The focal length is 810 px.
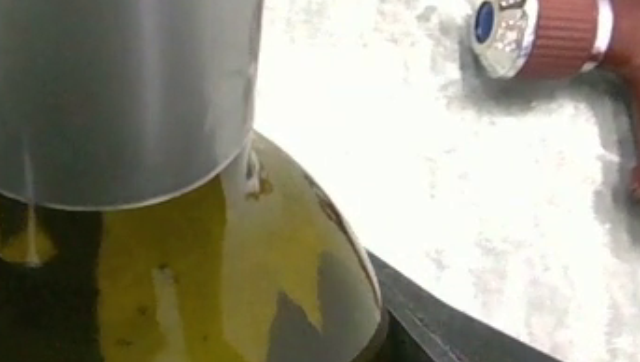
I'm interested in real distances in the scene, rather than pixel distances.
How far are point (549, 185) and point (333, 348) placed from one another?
0.228 meters

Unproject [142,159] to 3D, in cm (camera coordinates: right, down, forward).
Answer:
(-1.7, -0.2, 7.4)

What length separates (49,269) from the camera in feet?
0.253

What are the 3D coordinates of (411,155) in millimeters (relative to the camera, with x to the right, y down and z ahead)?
(31, -9, 306)

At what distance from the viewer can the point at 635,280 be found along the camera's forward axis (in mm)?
303

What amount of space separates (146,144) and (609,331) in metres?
0.255

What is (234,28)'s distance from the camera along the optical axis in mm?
73

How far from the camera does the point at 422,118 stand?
0.310 metres

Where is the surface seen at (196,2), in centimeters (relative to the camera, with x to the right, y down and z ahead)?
(-1.0, -1.5, 6.8)

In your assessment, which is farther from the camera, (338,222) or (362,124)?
(362,124)

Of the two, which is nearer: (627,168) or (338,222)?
(338,222)

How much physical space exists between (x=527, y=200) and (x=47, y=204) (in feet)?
0.822

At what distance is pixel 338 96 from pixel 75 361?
0.782ft

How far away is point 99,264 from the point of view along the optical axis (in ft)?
0.255

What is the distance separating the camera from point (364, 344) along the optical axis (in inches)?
3.98

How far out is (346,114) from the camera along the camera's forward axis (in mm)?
307

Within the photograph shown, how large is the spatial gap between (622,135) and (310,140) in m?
0.111

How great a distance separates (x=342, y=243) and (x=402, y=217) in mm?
195

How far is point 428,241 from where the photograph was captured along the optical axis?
0.298 m

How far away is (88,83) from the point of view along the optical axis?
67 millimetres
